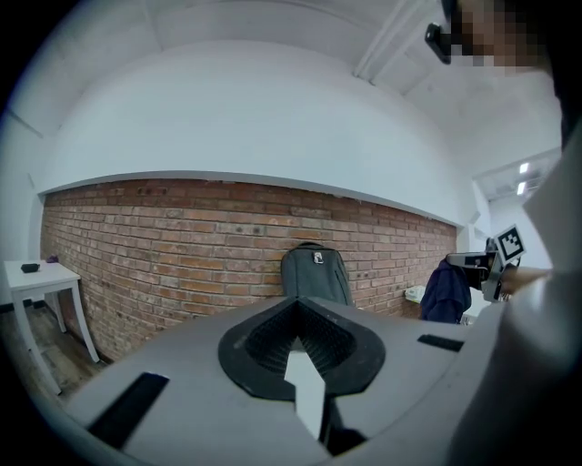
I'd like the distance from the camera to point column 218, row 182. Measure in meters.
It's 0.628 meters away.
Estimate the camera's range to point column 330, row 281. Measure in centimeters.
Close to 50.0 centimeters.
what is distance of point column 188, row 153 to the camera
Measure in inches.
The camera is 18.4 inches from point column 188, row 153.
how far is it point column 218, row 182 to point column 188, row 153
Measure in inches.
roughly 7.9 inches
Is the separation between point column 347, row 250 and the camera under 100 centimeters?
Yep
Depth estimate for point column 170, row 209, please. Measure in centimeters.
The camera is 56.0 centimeters from point column 170, row 209.
